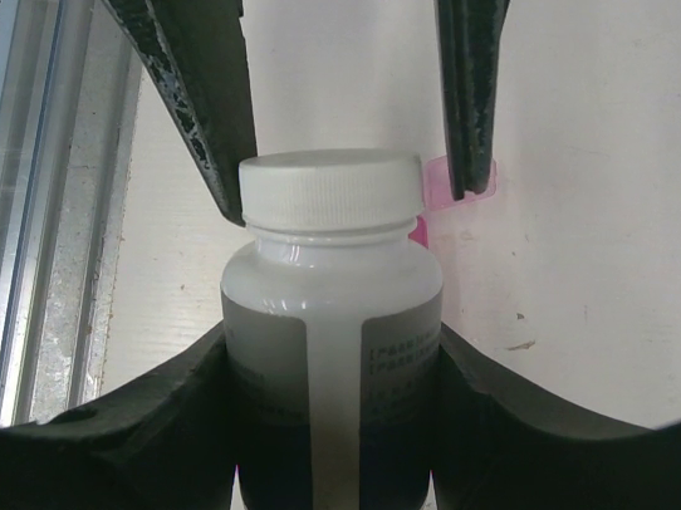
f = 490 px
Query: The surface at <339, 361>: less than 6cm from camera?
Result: nope
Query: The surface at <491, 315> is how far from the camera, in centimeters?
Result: I'd say 26.9cm.
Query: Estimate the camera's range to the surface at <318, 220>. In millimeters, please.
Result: I'd estimate 91mm.
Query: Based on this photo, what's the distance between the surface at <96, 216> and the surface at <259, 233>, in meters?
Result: It comes to 0.234m.
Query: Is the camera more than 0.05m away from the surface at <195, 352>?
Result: yep
